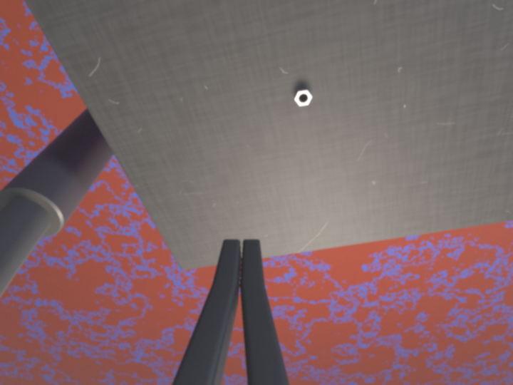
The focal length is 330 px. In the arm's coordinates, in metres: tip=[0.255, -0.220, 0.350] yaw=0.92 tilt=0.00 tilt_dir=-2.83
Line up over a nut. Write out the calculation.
Nut: pixel (303, 101)
Where the gripper would land: (256, 62)
Error right in the image ≈ 0.052 m
Error up in the image ≈ -0.041 m
Image right, in the arm's axes = (cos(yaw), sin(yaw)) = (cos(0.92), sin(0.92)) = (0.606, 0.796)
Image up, in the arm's axes = (-sin(yaw), cos(yaw)) = (-0.796, 0.606)
Move = error right × image right + error up × image up = 0.052 × (0.606, 0.796) + (-0.041) × (-0.796, 0.606) = (0.064, 0.017) m
Target = tip + move = (0.255, -0.220) + (0.064, 0.017) = (0.319, -0.203) m
Length of the move = √(0.064² + 0.017²) = 0.066 m
Lined up before the move (within 0.02 m)? 0.066 ≥ 0.02, so no
